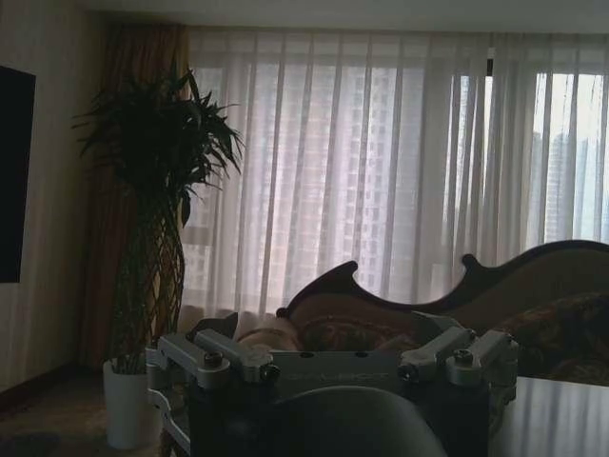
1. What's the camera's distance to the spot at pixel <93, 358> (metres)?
roughly 2.33 m
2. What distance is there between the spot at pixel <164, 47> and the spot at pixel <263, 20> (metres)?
roughly 0.67 m
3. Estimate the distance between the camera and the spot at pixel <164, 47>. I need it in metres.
roughly 2.39 m
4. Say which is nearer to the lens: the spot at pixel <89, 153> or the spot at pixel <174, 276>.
the spot at pixel <174, 276>
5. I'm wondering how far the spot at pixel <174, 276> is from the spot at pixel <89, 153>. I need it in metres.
roughly 1.09 m
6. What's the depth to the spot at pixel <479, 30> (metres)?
roughly 2.20 m
